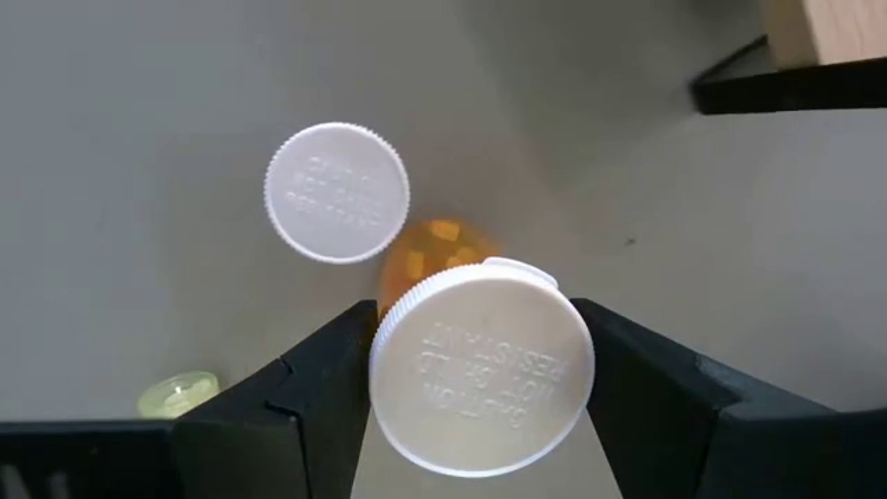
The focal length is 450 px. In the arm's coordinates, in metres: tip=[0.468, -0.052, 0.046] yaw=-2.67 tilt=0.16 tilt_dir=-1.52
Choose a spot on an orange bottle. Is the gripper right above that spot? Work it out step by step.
Orange bottle: at (478, 363)
Spot straight below the gripper: (486, 327)
Gap right in the picture ~ -0.005 m
Gap up in the picture ~ 0.003 m
Picture right, in the arm's axes = (cos(yaw), sin(yaw)) = (cos(-2.67), sin(-2.67)) = (-0.891, -0.454)
Picture up, in the arm's axes = (-sin(yaw), cos(yaw)) = (0.454, -0.891)
Move = gap right * picture right + gap up * picture up = -0.005 * (-0.891, -0.454) + 0.003 * (0.454, -0.891) = (0.006, 0.000) m
Goal = tip + move = (0.468, -0.052) + (0.006, 0.000) = (0.474, -0.052) m
Length of the move = sqrt(0.006**2 + 0.000**2) = 0.006 m
Lined up (within 0.02 m)? 0.006 < 0.02, so yes
